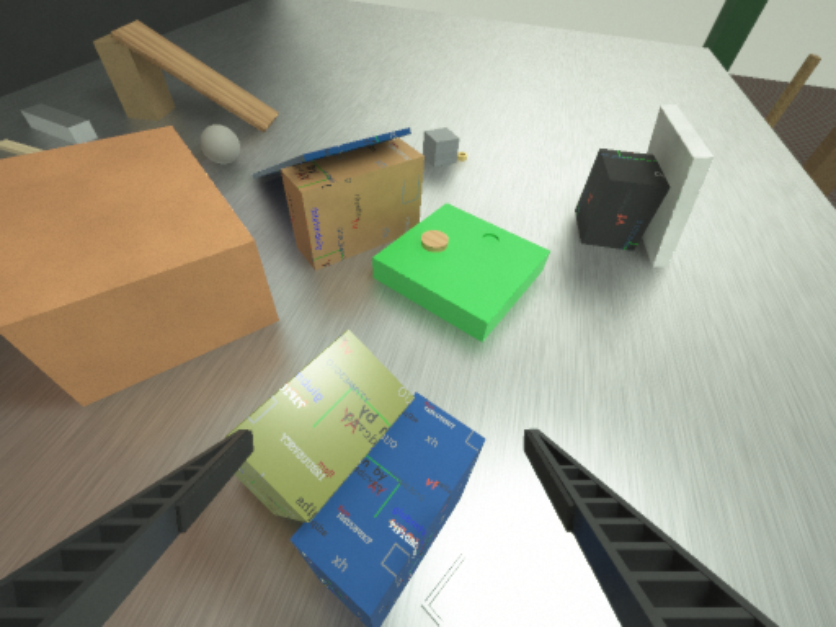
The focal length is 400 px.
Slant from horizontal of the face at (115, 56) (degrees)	90
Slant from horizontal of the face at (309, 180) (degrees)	1
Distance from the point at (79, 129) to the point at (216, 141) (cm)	19
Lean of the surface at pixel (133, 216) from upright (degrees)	90
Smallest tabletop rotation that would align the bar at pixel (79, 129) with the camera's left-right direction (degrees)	26
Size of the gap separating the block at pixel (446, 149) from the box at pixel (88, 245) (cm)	27
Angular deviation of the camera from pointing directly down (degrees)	42
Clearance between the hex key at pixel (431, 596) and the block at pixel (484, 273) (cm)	15
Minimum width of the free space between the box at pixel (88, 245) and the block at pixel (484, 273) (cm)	9
